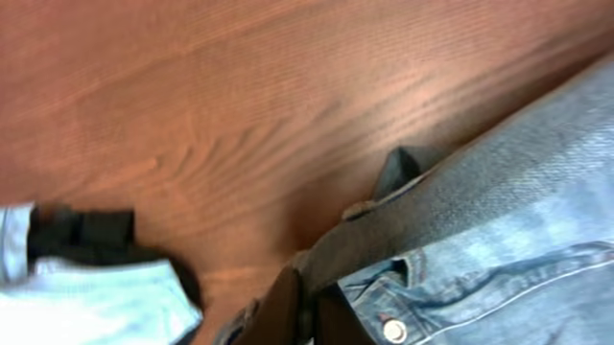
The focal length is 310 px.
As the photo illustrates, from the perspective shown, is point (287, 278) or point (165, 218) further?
point (165, 218)

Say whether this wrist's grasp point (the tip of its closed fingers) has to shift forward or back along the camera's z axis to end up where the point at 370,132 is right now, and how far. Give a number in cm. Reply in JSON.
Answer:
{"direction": "forward", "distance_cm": 17.6}

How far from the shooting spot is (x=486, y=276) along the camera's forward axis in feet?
0.813

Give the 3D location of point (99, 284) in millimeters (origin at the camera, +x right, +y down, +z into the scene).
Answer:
(-171, 90, 251)

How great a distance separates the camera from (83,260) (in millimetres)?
271

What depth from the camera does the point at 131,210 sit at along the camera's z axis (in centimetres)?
31.3

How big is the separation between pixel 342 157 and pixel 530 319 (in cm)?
20.2

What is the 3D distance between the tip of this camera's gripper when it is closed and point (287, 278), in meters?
0.014

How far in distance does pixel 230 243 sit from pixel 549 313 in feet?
0.904

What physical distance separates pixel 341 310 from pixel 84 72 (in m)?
0.372

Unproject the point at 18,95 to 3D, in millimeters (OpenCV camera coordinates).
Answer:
(-313, -84, 333)

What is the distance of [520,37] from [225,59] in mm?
252

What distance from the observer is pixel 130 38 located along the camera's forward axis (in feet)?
1.010

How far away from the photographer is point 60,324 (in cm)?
24.0

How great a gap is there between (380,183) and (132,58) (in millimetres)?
270

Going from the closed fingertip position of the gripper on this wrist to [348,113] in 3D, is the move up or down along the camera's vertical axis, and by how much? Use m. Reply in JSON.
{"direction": "up", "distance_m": 0.086}

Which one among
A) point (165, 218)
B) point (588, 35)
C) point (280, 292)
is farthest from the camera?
point (165, 218)

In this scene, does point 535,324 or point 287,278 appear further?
point 535,324

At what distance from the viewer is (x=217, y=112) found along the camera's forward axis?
0.967 feet

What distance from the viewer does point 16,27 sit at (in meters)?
0.331

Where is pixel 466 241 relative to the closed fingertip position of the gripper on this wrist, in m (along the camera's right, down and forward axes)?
(0.122, 0.018, 0.143)

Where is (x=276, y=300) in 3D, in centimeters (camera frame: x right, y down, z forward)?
(-0.7, 2.9, 7.1)

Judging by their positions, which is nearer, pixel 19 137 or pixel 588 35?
pixel 588 35

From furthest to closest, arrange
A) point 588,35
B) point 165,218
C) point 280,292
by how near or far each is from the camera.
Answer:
point 165,218, point 588,35, point 280,292

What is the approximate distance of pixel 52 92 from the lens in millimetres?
326

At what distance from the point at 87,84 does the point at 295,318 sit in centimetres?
36.0

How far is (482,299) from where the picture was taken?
251 millimetres
